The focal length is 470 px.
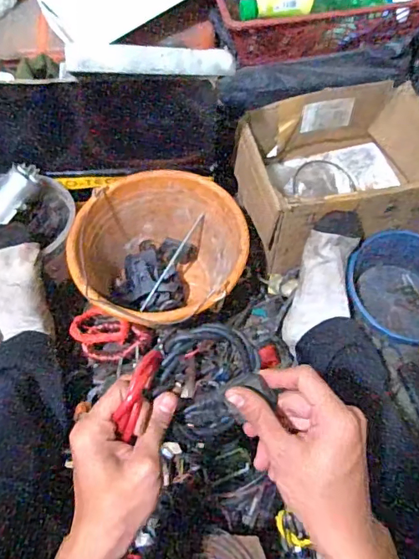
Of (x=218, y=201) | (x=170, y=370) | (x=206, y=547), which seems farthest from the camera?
(x=218, y=201)

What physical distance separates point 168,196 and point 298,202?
21.8 centimetres

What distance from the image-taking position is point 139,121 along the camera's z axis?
74.5cm

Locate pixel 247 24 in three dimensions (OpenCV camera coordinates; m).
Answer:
(0.058, -0.384, 0.685)

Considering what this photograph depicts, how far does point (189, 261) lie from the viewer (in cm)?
83.2

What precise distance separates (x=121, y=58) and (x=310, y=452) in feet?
1.479

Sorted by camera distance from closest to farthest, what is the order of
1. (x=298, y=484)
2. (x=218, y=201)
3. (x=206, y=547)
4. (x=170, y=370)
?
(x=298, y=484) → (x=170, y=370) → (x=206, y=547) → (x=218, y=201)

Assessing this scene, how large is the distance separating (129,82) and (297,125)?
28.6cm

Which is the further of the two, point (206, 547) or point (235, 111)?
point (235, 111)

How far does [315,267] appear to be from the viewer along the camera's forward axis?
2.241 feet

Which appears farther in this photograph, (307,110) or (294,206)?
(307,110)

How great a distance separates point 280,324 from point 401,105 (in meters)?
0.410

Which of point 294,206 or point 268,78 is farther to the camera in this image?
point 268,78

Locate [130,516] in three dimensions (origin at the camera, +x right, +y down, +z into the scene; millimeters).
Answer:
(-55, 163, 337)

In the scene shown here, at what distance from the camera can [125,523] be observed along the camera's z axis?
1.102 ft

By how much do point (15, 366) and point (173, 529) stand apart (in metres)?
0.282

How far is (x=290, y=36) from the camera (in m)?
0.708

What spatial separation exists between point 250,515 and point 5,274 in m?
0.448

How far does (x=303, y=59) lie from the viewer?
2.406 ft

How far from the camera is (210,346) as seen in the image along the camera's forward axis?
1.320 ft

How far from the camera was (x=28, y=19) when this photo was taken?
29.03 inches

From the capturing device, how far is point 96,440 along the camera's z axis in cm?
34.3

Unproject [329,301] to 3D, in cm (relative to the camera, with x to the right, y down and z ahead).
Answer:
(17.1, 3.1, 68.5)
